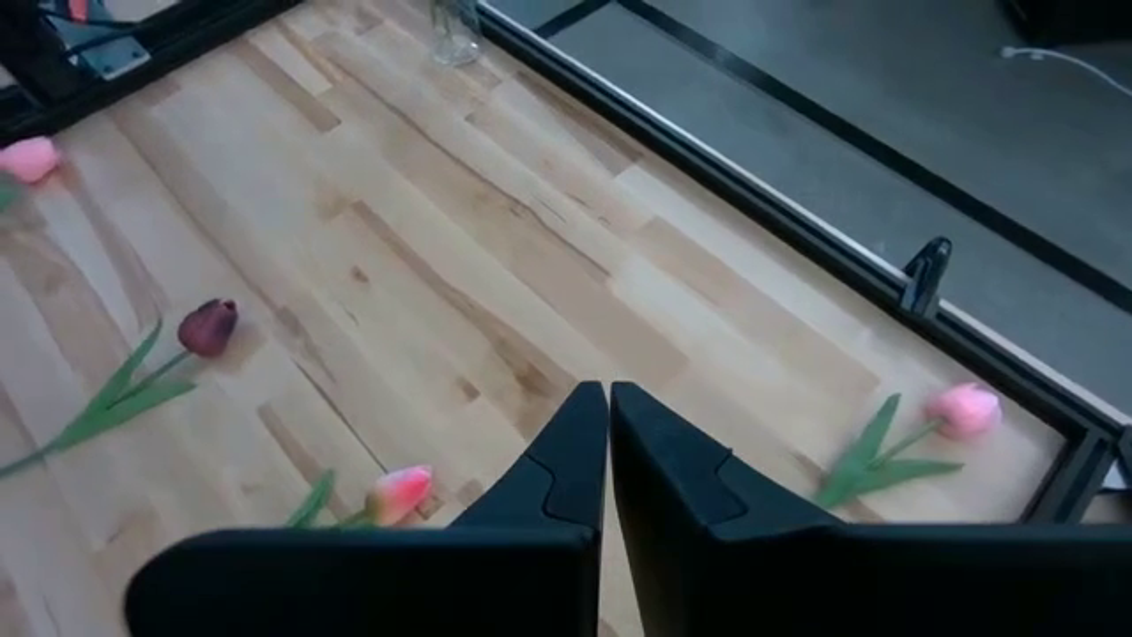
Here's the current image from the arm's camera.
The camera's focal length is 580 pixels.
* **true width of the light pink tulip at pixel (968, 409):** 1.5 inches
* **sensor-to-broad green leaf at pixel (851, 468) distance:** 15.6 inches
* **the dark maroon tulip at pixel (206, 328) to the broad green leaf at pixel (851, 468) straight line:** 19.0 inches
